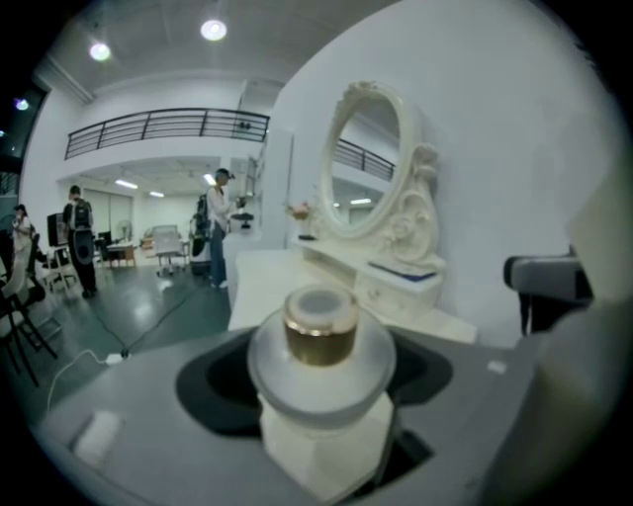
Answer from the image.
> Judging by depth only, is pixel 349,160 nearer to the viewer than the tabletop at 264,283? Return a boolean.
false
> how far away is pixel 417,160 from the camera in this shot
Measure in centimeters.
30.6 cm, roughly.
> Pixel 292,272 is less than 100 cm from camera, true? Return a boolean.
true
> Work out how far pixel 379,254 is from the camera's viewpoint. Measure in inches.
Close to 17.5 in.
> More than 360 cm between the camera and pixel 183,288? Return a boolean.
false
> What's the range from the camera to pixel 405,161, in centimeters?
32.9 cm or so.
